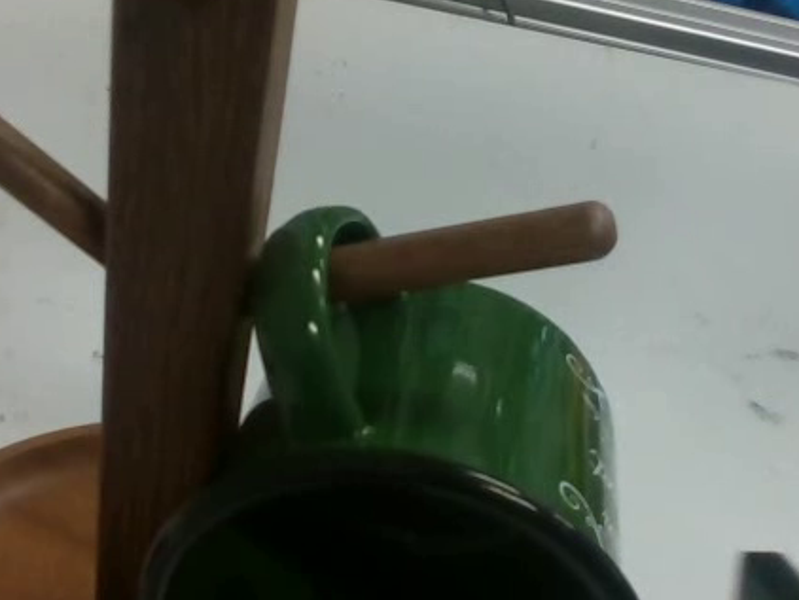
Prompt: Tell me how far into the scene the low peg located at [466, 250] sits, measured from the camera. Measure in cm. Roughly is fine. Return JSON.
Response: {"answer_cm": 18}

